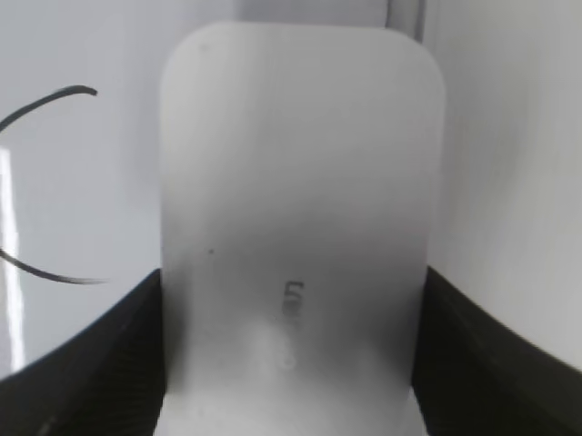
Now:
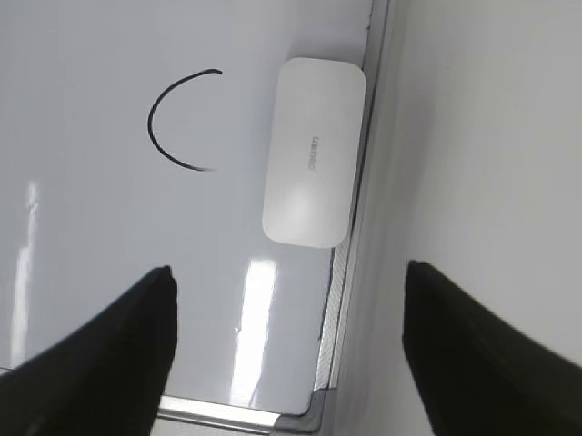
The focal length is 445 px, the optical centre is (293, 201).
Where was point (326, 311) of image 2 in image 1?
out of view
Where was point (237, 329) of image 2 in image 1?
out of view
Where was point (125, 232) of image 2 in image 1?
out of view
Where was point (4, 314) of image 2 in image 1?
out of view
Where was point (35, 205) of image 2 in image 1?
out of view
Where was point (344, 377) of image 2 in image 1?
out of view
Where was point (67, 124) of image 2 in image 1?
out of view
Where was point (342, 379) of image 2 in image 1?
out of view
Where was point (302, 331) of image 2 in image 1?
out of view
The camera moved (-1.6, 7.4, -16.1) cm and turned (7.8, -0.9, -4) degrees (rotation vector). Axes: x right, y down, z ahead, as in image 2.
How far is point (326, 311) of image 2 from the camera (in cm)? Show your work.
In image 1: out of view, so can't triangulate
Estimated depth ≈ 34.5 cm
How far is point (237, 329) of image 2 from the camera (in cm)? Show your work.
In image 1: out of view, so can't triangulate
Estimated depth ≈ 35.0 cm
